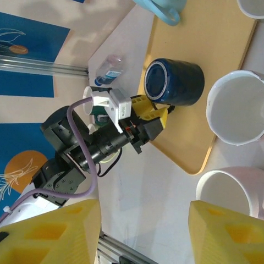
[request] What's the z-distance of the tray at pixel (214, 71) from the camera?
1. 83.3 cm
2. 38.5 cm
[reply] 2
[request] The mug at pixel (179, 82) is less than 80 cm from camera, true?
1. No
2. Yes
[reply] 2
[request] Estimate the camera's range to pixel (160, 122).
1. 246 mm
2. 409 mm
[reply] 2
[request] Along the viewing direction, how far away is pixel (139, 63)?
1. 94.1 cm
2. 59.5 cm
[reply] 2
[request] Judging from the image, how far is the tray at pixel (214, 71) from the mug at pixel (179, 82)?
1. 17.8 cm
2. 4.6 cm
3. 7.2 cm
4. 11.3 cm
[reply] 3
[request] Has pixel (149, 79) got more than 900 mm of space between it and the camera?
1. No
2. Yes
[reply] 1
